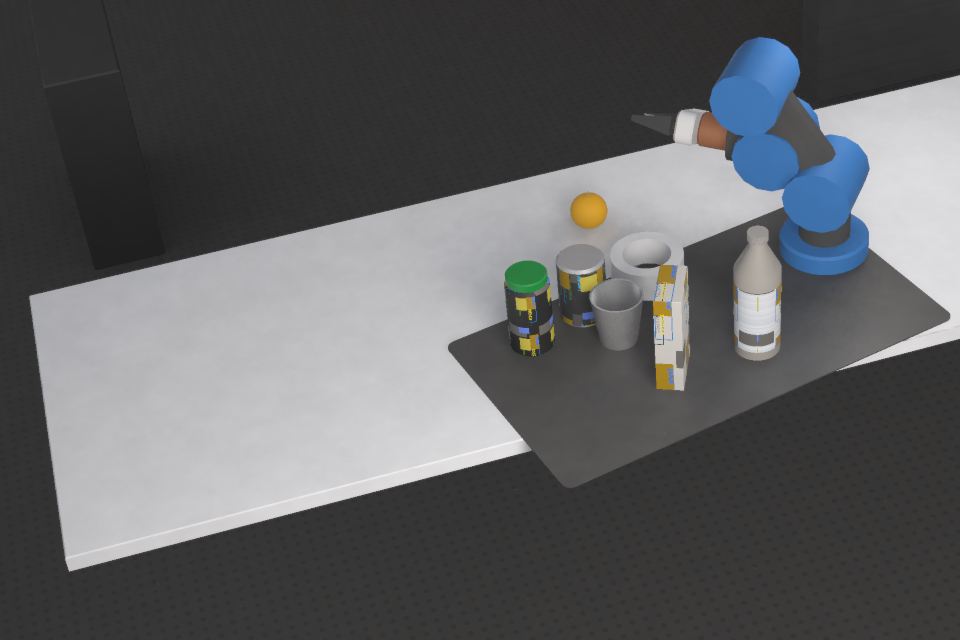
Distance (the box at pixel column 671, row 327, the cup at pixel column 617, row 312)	12 centimeters
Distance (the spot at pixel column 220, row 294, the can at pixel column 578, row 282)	60 centimeters
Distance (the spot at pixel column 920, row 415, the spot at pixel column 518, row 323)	117 centimeters
